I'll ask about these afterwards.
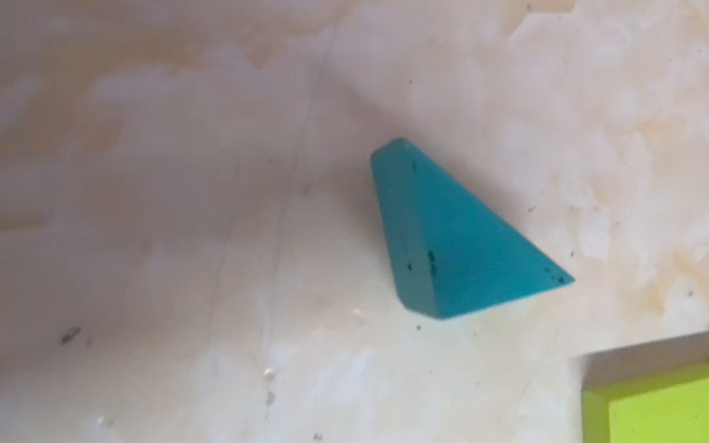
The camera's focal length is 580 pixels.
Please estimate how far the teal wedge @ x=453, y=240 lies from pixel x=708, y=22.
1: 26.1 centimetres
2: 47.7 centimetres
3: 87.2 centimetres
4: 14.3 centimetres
4: 14.3 centimetres
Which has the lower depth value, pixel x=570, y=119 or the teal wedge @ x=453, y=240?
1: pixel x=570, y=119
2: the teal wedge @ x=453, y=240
2: the teal wedge @ x=453, y=240
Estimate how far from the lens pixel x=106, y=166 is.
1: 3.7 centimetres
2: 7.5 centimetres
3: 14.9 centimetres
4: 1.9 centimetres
3: 14.9 centimetres
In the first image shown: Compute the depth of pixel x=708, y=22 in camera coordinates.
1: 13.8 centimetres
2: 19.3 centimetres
2: 19.3 centimetres
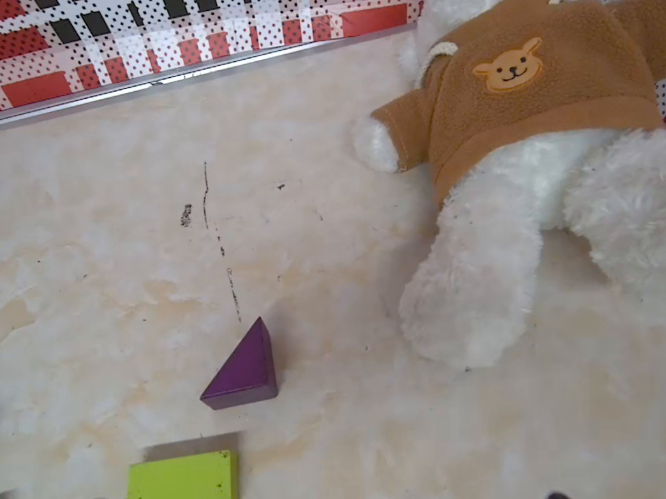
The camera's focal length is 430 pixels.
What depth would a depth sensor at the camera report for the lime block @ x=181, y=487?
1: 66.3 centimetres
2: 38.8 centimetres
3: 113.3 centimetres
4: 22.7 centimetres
4: 22.7 centimetres
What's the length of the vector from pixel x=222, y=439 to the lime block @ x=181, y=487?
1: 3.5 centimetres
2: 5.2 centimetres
1: 3.5 centimetres
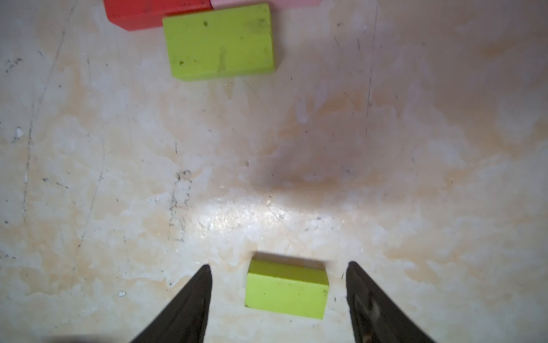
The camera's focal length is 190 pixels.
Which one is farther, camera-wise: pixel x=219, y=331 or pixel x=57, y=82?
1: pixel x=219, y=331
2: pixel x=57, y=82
1: pixel x=219, y=331
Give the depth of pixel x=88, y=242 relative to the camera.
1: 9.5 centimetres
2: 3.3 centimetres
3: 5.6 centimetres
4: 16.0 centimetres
4: 16.0 centimetres
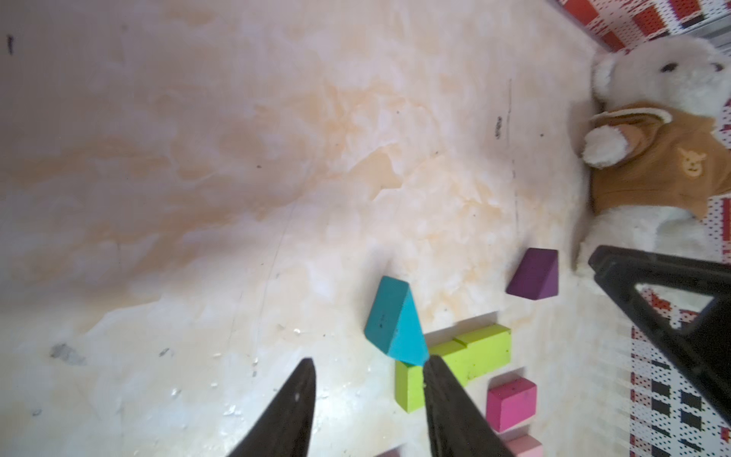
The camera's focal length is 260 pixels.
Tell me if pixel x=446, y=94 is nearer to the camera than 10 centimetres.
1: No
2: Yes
1: No
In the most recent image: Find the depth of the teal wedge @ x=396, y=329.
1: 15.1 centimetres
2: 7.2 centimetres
1: 15.1 centimetres
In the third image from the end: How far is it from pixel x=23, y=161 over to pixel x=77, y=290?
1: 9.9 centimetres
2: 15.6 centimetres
2: 15.6 centimetres
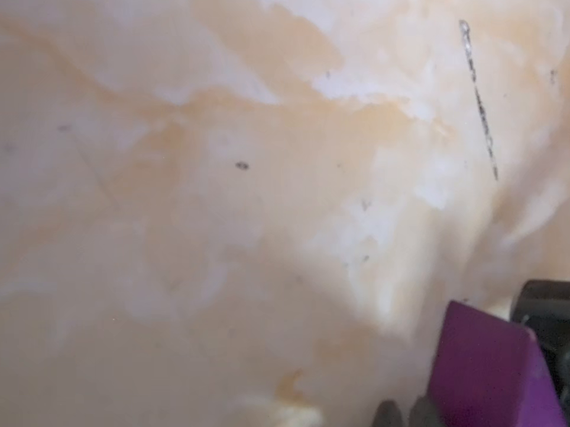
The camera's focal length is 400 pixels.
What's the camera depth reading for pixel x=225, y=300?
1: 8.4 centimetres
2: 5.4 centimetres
1: 8.4 centimetres
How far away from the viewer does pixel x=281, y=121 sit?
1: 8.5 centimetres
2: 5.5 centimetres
1: 8.5 centimetres
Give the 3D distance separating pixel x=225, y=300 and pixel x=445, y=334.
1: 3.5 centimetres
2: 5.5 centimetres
2: 5.5 centimetres
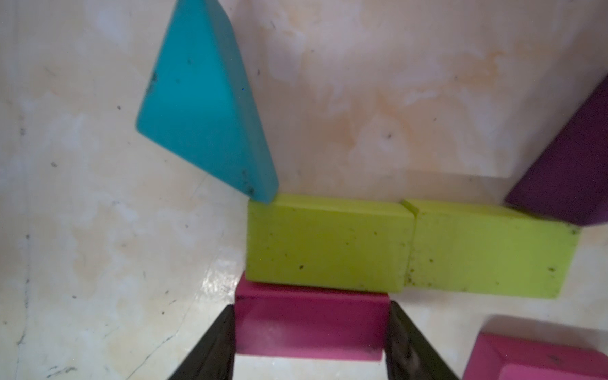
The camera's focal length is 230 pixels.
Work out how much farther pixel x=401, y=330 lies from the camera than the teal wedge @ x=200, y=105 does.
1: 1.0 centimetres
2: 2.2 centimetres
2: 2.2 centimetres
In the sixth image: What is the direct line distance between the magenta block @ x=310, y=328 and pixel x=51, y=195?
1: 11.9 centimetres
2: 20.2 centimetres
1: 11.9 centimetres
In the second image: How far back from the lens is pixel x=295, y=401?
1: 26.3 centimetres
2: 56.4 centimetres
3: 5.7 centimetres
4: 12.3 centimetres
1: 26.3 centimetres
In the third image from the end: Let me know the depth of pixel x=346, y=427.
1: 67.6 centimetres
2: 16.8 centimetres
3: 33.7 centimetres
2: 16.8 centimetres
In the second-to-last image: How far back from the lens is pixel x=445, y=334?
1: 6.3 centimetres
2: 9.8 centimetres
2: 9.8 centimetres
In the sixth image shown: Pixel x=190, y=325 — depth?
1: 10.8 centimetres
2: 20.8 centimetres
1: 10.8 centimetres
